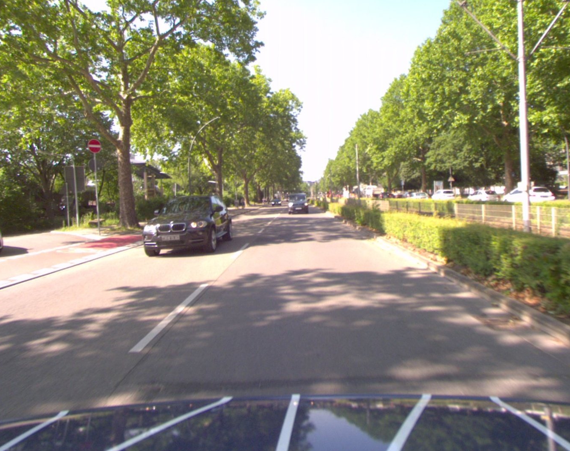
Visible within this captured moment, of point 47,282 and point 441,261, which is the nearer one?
point 441,261

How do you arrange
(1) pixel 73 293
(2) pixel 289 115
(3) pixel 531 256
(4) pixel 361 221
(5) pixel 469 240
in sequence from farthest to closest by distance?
(2) pixel 289 115
(4) pixel 361 221
(1) pixel 73 293
(5) pixel 469 240
(3) pixel 531 256

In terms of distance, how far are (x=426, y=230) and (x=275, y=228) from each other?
1168 cm

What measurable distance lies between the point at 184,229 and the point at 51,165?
23894 millimetres

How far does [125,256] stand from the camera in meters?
12.7

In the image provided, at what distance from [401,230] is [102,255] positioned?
9.40 meters

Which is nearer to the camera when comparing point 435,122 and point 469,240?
point 469,240

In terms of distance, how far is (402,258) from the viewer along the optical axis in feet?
31.7

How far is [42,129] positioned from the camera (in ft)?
89.9

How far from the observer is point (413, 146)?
67.7 metres

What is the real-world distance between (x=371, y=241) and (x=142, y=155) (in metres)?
33.3

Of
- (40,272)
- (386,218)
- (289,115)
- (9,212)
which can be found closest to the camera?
(40,272)

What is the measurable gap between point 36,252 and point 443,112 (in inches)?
1372

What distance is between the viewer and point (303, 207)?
34610mm

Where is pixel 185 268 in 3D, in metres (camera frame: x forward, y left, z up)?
(9.63, 2.40, -1.03)

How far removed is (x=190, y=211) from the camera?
14069mm

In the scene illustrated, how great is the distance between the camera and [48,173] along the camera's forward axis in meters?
30.1

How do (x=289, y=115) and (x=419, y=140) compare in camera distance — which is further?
(x=419, y=140)

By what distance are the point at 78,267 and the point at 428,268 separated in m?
9.04

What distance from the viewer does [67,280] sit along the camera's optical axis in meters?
9.19

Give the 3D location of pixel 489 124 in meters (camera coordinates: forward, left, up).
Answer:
(36.99, -20.30, 9.98)

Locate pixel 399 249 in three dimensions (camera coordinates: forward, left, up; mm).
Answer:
(10854, -3270, -658)

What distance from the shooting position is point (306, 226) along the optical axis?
20127 millimetres
